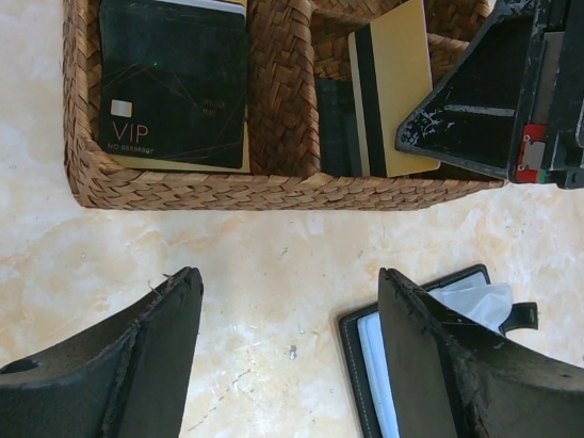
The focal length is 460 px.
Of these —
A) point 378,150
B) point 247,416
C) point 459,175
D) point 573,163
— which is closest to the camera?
point 573,163

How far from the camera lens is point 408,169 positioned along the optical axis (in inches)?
9.31

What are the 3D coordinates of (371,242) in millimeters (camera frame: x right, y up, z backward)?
(58, -17, -338)

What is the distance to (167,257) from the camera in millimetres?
266

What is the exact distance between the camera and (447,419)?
0.09m

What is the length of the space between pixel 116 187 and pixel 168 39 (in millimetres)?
112

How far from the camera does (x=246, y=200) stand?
0.25m

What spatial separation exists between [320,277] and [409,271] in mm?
80

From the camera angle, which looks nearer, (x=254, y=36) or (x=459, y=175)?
(x=254, y=36)

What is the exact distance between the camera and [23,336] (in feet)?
0.74

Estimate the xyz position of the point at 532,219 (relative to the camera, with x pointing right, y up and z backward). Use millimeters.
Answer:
(226, 0, -432)

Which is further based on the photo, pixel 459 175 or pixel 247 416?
pixel 459 175

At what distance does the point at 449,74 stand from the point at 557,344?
1.103 ft

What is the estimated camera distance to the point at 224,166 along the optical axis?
0.934ft

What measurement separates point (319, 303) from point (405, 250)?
0.284 ft

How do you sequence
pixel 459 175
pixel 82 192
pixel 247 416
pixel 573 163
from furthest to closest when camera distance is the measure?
pixel 459 175 > pixel 247 416 > pixel 82 192 > pixel 573 163

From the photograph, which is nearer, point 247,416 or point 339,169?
point 247,416

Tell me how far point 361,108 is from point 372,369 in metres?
0.17

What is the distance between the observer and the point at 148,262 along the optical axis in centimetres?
26.1

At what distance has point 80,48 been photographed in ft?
0.60

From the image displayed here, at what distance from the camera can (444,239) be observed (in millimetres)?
374

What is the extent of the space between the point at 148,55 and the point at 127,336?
0.22m

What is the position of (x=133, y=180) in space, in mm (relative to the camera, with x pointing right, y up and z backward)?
(-66, 16, -190)
